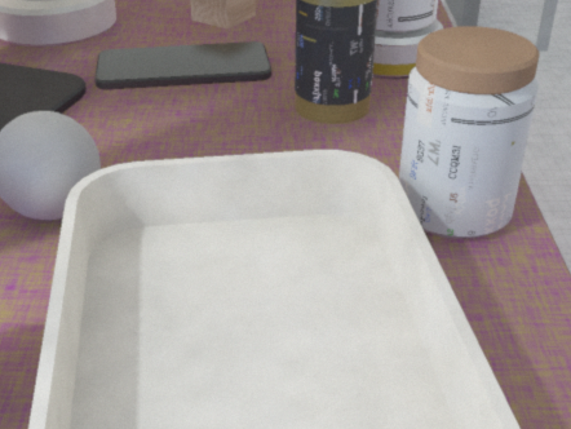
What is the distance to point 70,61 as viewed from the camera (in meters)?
0.71

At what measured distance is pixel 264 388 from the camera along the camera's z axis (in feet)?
1.23

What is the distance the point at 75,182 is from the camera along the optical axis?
470 mm

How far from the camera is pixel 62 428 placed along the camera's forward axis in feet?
1.10

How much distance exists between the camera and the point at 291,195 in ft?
1.61

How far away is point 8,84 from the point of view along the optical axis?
0.65 meters

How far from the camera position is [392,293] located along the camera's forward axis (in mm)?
436

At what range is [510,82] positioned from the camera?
0.43 metres

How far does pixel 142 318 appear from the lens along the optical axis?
41.6 centimetres
